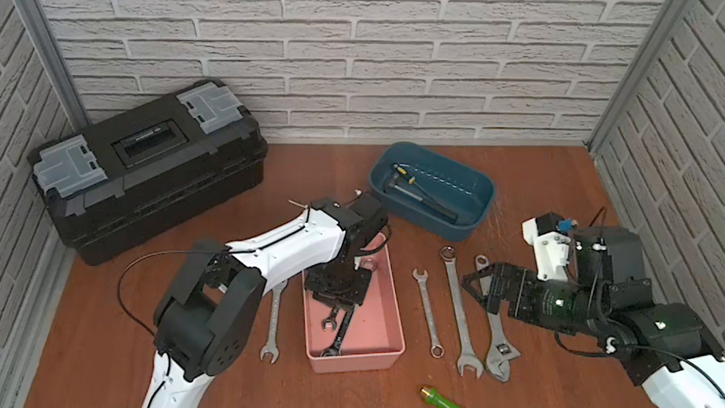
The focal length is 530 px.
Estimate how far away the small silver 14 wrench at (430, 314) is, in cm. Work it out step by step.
Opposite edges: (420, 271), (439, 357)
Real size ≈ 15.9 cm
Apparent size = sqrt((439 - 420)^2 + (357 - 271)^2) = 88 px
Distance = focal length * real size / apparent size = 530 * 15.9 / 88 = 95.8 cm
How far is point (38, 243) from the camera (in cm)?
106.1
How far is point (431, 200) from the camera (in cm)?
112.2
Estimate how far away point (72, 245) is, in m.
0.927
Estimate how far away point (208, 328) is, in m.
0.558
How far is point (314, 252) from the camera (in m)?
0.664
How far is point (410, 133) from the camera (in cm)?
125.8
